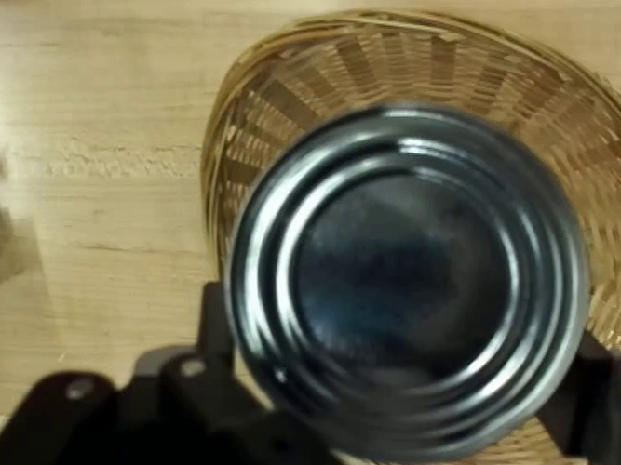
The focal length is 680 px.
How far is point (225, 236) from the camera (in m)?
0.291
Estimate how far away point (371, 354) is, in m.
0.124
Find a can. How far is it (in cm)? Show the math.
Pixel: (410, 263)
Opposite edges: (263, 175), (555, 387)
Apparent span = sqrt((555 - 263)**2 + (387 - 175)**2) = 361 px
True span ~ 6.4 cm
Depth = focal length * true span / apparent span = 680 * 6.4 / 361 = 12.1 cm
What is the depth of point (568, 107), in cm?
26.4
